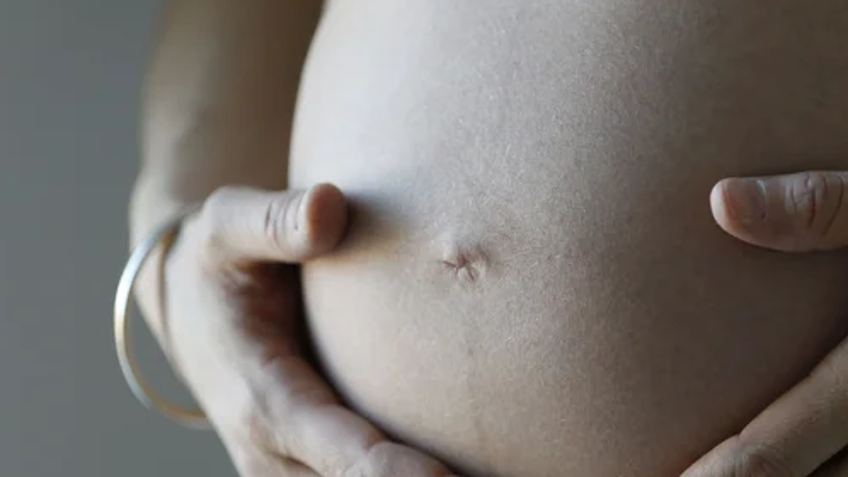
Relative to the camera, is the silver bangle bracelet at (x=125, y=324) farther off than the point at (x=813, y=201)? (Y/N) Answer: Y.
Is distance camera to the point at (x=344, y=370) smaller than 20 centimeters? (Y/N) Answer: N.
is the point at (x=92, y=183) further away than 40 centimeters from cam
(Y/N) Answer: Y.
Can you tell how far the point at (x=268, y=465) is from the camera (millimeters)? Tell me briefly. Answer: In this image, the depth of the point at (x=268, y=465) is roughly 559 millimeters.
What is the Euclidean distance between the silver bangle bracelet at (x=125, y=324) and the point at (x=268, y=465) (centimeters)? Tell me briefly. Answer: Going straight from the silver bangle bracelet at (x=125, y=324) to the point at (x=268, y=465) covers 8.1 centimeters.
